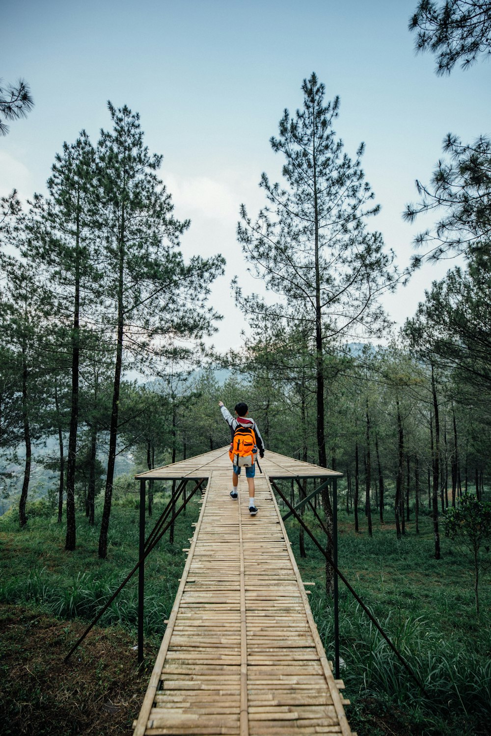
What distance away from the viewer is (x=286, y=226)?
32.2ft

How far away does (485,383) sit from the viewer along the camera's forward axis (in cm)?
962

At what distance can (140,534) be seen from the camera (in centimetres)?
594

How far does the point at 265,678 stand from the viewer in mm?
3004

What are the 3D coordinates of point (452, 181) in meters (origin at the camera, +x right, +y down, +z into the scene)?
(3.45, -3.12, 5.27)

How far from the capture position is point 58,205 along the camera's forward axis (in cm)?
1081

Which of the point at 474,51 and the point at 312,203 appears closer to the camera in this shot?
the point at 474,51

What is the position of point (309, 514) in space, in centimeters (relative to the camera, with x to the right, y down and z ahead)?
(488, 1115, 2405)

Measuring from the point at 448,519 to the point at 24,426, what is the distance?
1797 centimetres

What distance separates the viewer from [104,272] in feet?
34.6

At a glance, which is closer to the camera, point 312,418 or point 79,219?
point 79,219

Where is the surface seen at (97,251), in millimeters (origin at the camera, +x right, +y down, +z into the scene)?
(-4877, -3839, 10445)

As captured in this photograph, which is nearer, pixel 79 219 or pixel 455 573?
pixel 79 219

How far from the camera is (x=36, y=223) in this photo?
408 inches

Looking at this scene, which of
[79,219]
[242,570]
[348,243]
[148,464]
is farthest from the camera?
[148,464]

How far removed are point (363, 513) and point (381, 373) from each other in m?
26.7

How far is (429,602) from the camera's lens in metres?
10.7

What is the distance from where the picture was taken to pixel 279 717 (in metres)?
2.61

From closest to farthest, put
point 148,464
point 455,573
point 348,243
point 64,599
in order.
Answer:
point 64,599
point 348,243
point 455,573
point 148,464

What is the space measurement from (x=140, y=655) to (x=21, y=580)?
181 inches

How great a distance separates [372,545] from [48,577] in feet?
54.7

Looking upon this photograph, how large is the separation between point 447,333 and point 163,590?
37.4ft

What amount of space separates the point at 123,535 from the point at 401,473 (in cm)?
1717
